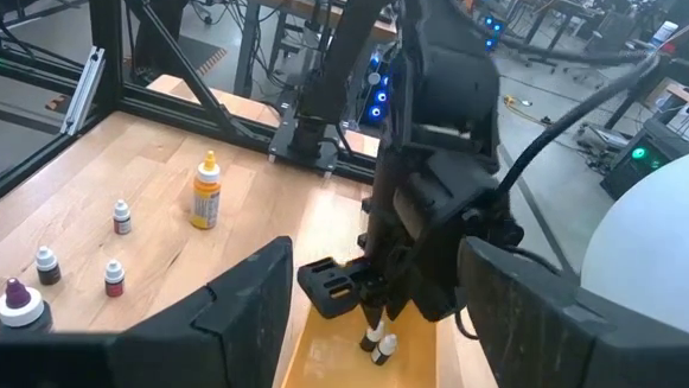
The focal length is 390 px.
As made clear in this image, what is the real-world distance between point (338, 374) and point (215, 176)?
281mm

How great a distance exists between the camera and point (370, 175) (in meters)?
0.739

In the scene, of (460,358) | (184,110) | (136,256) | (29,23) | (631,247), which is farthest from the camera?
(29,23)

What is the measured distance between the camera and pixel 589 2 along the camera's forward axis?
451.2 centimetres

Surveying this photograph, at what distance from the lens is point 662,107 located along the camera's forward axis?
3.434 meters

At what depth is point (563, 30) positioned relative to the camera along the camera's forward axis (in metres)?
4.655

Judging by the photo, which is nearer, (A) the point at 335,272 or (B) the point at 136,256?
(A) the point at 335,272

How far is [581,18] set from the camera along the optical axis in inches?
179.76

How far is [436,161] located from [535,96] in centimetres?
496.1

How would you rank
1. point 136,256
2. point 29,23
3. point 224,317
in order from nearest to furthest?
point 224,317 → point 136,256 → point 29,23

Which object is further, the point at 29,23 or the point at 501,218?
the point at 29,23

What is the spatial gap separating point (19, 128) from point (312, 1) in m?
1.473

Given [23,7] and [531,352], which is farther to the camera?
[23,7]

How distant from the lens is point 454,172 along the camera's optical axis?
0.823ft

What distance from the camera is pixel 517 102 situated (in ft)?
14.156

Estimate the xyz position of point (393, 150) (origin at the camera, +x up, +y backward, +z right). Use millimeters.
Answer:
(34, -296, 37)

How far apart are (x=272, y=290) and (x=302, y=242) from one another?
1.616ft

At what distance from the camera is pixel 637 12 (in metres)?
4.063

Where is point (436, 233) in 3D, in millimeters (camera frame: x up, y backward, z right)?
(-24, -232, 55)

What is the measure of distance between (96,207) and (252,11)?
61.88 inches

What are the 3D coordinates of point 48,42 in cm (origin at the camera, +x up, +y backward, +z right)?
(96.2, -234.2, -188.0)

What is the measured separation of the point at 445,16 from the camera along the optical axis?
298 mm

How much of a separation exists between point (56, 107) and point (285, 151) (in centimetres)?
187.4
